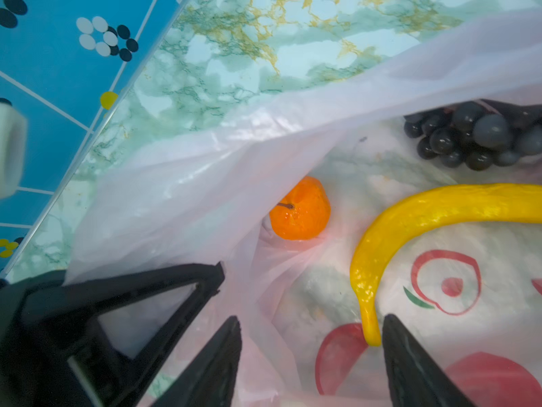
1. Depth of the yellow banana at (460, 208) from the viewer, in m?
About 0.141 m from the camera.
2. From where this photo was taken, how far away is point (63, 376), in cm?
About 10.4 cm.
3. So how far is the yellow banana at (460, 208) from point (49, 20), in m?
Approximately 0.498 m.
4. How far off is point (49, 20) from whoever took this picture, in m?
Somewhere near 0.333 m.
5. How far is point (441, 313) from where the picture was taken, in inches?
About 6.2 in.
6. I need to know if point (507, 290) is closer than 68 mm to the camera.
No.
